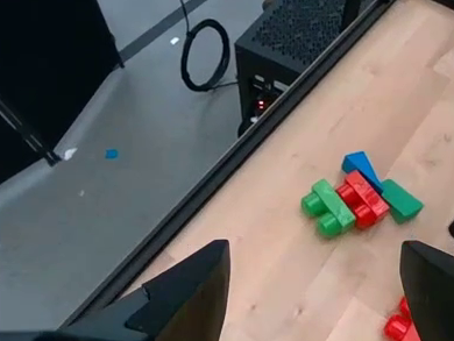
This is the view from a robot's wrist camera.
The width of the red two-stud plastic brick seen at (x=356, y=192) is 35 mm.
Physically, the red two-stud plastic brick seen at (x=356, y=192) is about 60 mm in length.
The range from the camera to the red two-stud plastic brick seen at (x=356, y=192) is 444 mm.
The camera's distance to the long green brick seen at (x=405, y=205) comes out to 454 mm.
